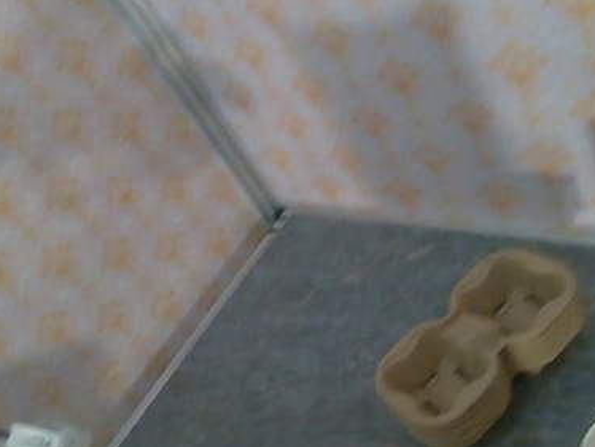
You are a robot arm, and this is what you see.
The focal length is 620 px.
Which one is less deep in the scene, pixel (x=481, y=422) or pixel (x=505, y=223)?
That's pixel (x=481, y=422).

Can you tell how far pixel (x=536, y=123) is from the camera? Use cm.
68.9 cm, roughly.

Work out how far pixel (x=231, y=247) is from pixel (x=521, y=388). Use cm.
Estimated: 57.6 cm.

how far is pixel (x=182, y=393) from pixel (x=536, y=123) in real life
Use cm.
Somewhere around 57.3 cm.

